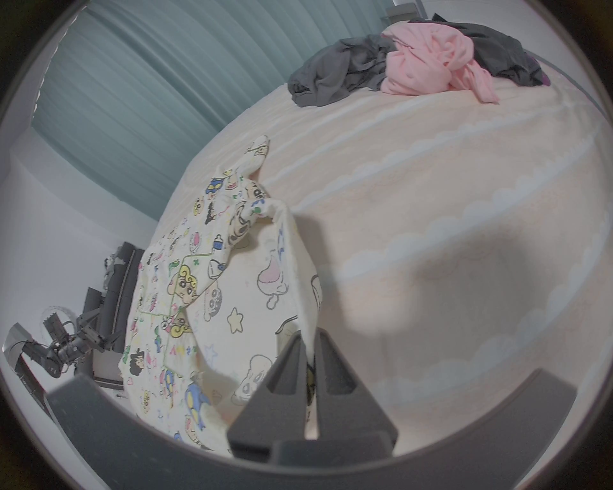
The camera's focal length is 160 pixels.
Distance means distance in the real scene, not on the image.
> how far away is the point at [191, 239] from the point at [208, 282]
6 in
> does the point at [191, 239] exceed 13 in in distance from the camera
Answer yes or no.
no
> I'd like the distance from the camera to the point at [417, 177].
4 in
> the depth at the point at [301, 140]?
9 in
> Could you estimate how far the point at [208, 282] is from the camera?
6 in
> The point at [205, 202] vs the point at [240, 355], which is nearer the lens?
the point at [240, 355]
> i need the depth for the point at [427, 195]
4 in
